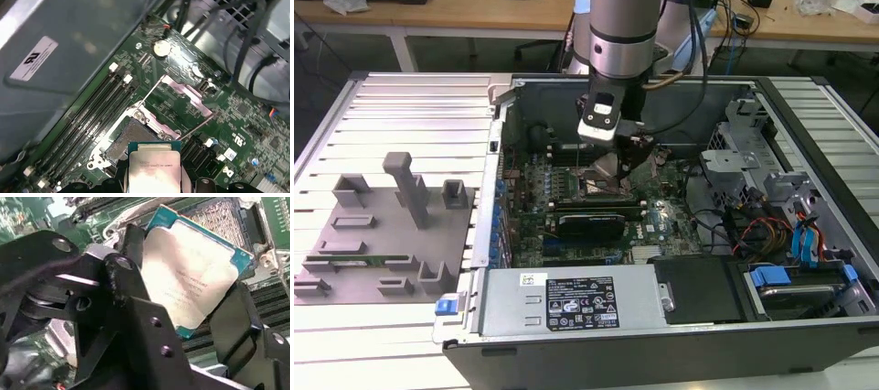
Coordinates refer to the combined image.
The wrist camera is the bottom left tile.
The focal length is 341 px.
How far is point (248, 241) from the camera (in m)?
0.20
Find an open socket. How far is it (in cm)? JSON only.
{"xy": [230, 220], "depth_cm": 19.8}
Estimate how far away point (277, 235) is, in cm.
20.6
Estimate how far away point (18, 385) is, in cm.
28.9
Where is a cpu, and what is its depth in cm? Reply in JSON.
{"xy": [189, 275], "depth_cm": 14.4}
